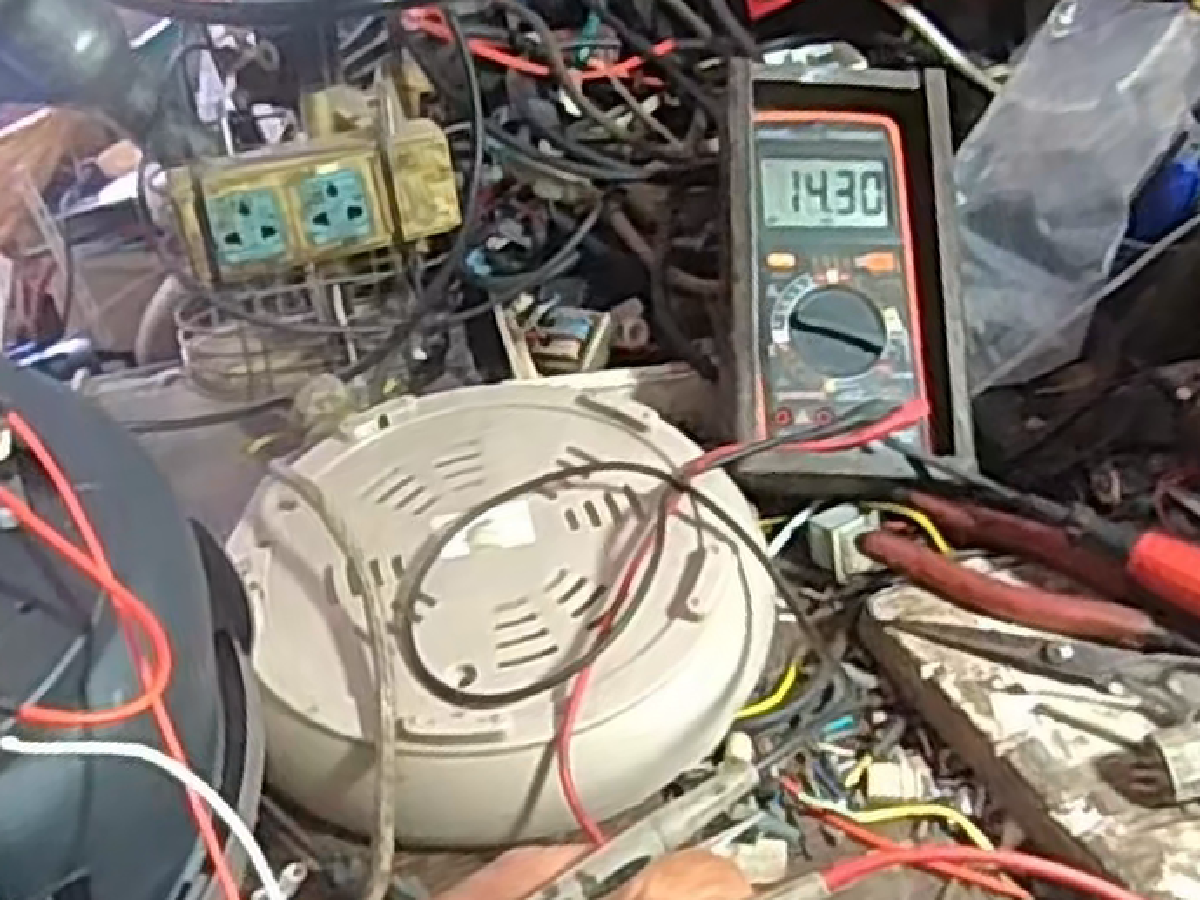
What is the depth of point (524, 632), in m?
0.482
